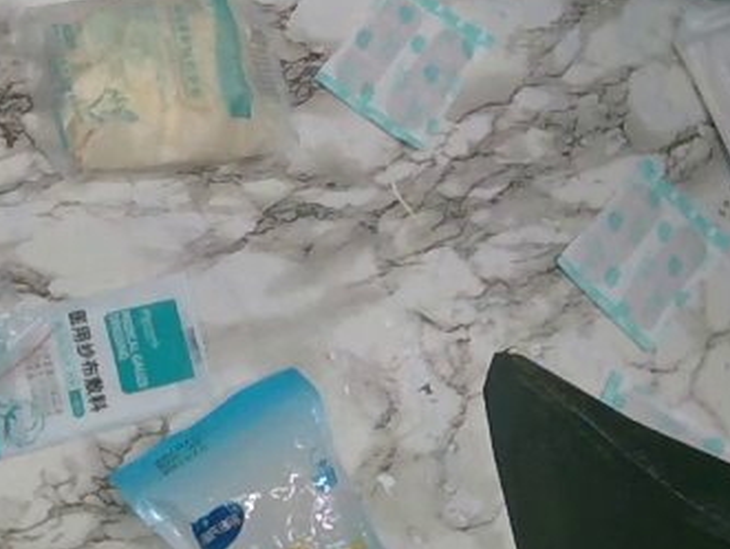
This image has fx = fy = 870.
Q1. Pick the farther one: point x=126, y=212 or point x=552, y=146.
A1. point x=552, y=146

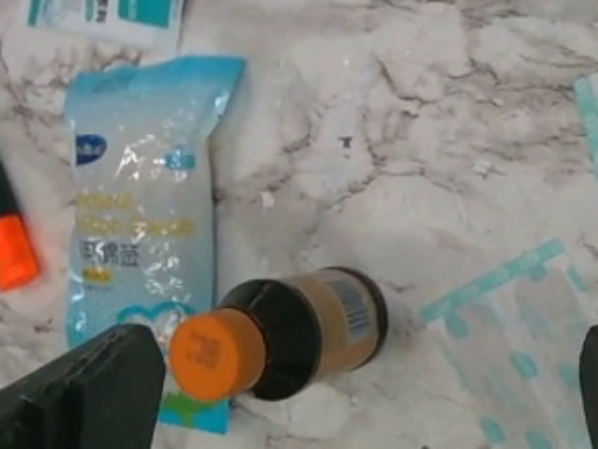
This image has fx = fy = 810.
Q2. Pick the farther one: point x=123, y=11 or point x=574, y=402.
A2. point x=123, y=11

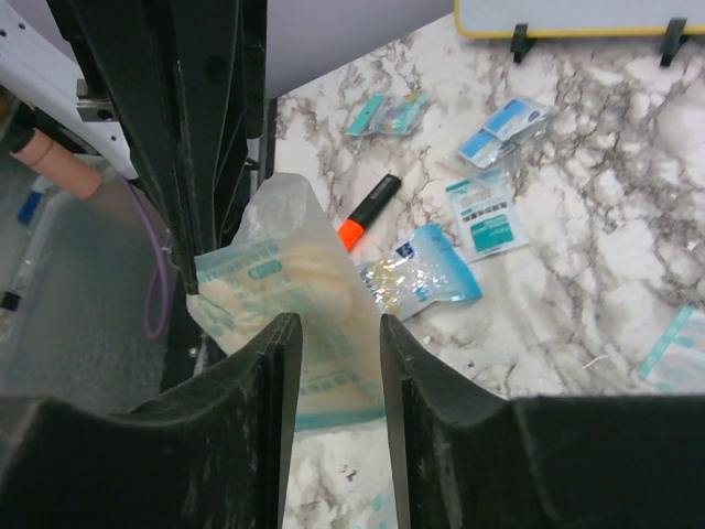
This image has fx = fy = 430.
Q3. Pick the farther one: point x=139, y=283 or point x=56, y=285.
A3. point x=56, y=285

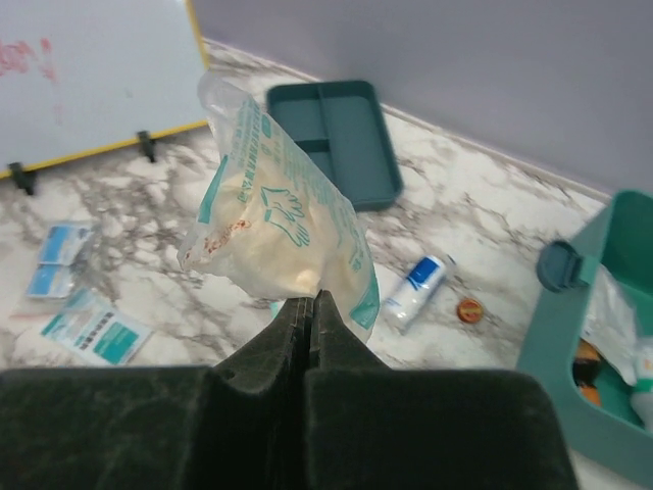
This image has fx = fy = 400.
Q4. Pick the farther one: point x=336, y=288 or point x=268, y=202.
A4. point x=336, y=288

